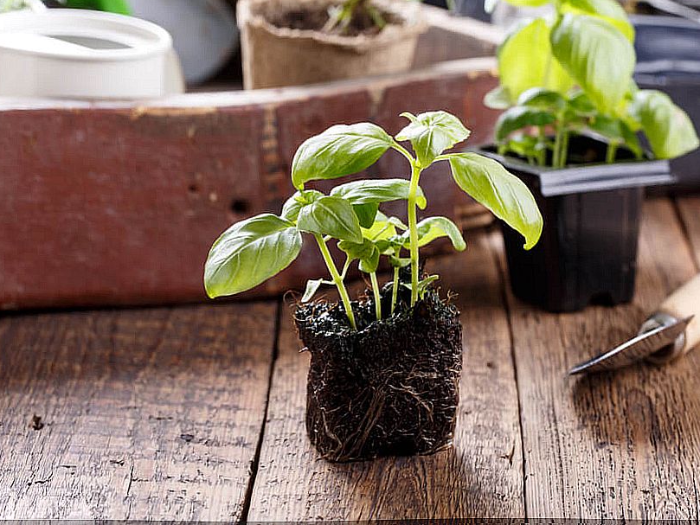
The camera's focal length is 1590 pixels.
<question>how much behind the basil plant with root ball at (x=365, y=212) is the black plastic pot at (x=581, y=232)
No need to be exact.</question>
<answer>approximately 0.16 meters</answer>
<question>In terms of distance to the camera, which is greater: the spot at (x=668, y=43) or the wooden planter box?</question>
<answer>the spot at (x=668, y=43)</answer>
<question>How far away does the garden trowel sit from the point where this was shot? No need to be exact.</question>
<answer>approximately 0.93 meters</answer>
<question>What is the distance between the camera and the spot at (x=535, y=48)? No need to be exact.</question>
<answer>approximately 0.94 meters</answer>
